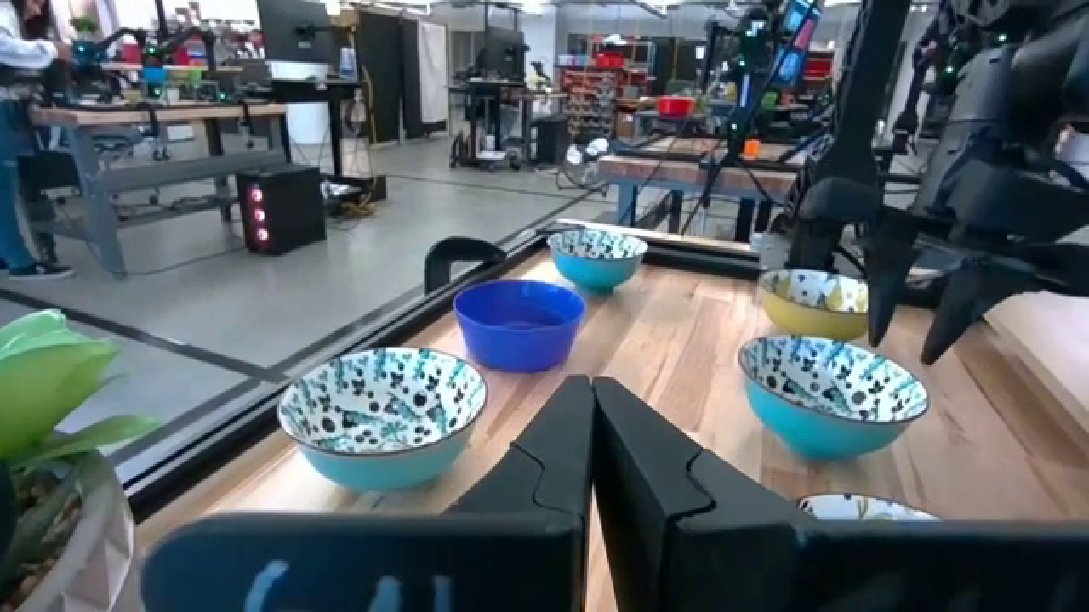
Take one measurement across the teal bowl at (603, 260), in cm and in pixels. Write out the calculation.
Physical size ~ 9.7 cm
Opposite edges: (553, 255), (637, 267)
Apparent size = sqrt((637 - 553)**2 + (267 - 255)**2) = 85 px
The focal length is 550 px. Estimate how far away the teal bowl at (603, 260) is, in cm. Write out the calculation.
Depth = focal length * physical size / apparent size = 550 * 9.7 / 85 = 62.8 cm
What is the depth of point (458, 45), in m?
4.80
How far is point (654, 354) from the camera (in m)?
0.51
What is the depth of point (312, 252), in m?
3.45
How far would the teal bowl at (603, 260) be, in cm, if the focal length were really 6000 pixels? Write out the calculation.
Depth = focal length * physical size / apparent size = 6000 * 9.7 / 85 = 684.7 cm
